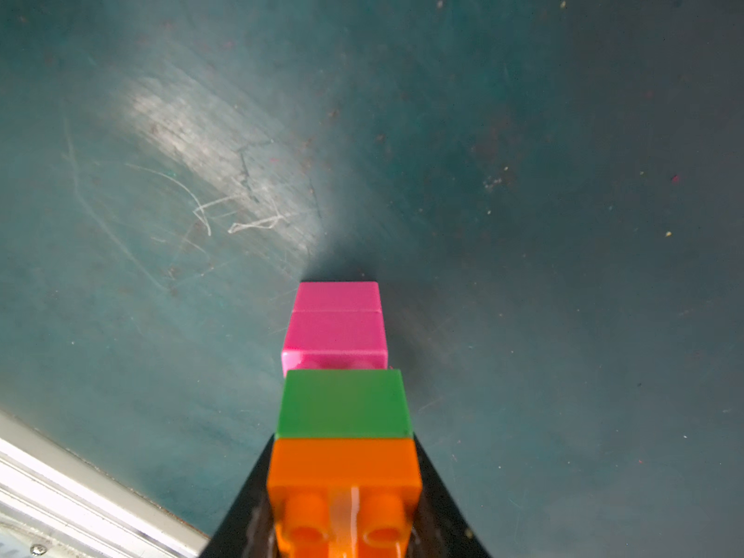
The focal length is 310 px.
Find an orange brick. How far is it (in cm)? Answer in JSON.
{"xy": [344, 487], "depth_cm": 6.7}
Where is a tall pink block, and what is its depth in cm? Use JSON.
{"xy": [335, 338], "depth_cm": 9.8}
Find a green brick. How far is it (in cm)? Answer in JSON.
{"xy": [335, 403], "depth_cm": 8.0}
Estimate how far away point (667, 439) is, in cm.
17.2
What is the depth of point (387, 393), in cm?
8.3
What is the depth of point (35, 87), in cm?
9.8
